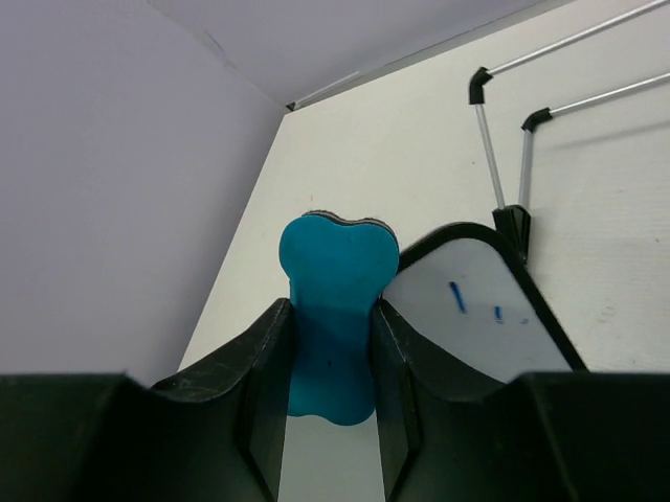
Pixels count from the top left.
**How far does the spot at x=194, y=63 lie from the point of view of this shot (centimetres)? Just the number.**
71

**what is distance of the spot at x=317, y=172 to the camera
[centimetres] Just the number.**
59

**Need depth of the spot at x=545, y=354 from the camera. [centimetres] Just the number.**
14

**Tell me the distance from the camera to the spot at x=267, y=437. [centimetres] Just the number.**
10

**Check which of the spot at x=499, y=325 and the spot at x=645, y=55 is farther from the camera.**
spot at x=645, y=55

**I want to know how far the spot at x=282, y=352 is from the camera. [centimetres] Just the number.**
12

**Can you estimate how far the spot at x=499, y=325 is from the spot at x=194, y=63 (centimetres)? Just the number.**
73

